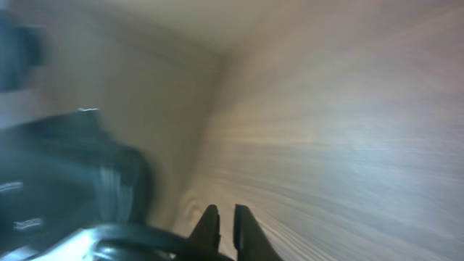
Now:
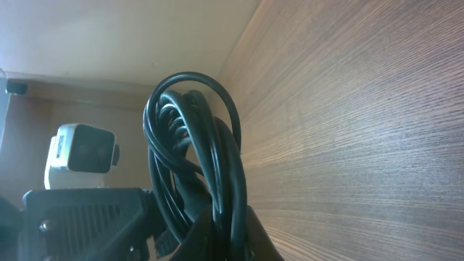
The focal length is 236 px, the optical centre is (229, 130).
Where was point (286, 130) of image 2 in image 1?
[302, 116]
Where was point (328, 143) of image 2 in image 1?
[346, 143]
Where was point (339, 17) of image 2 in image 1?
[409, 14]
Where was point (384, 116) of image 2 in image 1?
[424, 134]
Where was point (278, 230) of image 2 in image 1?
[260, 209]
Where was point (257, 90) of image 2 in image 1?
[282, 67]
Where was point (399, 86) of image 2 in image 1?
[454, 108]
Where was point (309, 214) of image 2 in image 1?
[300, 204]
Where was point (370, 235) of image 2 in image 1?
[363, 243]
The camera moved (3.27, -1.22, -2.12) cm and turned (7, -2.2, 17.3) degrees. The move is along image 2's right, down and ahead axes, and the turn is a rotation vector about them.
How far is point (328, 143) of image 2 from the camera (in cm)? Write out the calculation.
In image 1: (346, 143)
Lens distortion: small
Corrected for the turn = (346, 143) rotated by (-7, 2.2, -17.3) degrees = (361, 134)
Shift in x = 361 − 328 = 33 px
Pixels from centre = 361 − 229 = 132 px
Depth = (focal length × move right − pixels from centre × move ahead) / shift = (236 × 3.27 − 132 × (-2.12)) / 33 = (771.72 − (-279.84)) / 33 = 1051.56 / 33 = 31.9 cm
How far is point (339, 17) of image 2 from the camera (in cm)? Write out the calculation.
In image 1: (409, 14)
Lens distortion: small
Corrected for the turn = (409, 14) rotated by (-7, 2.2, -17.3) degrees = (374, -2)
Shift in x = 374 − 339 = 35 px
Pixels from centre = 374 − 229 = 145 px
Depth = (focal length × move right − pixels from centre × move ahead) / shift = (236 × 3.27 − 145 × (-2.12)) / 35 = (771.72 − (-307.4)) / 35 = 1079.12 / 35 = 30.8 cm
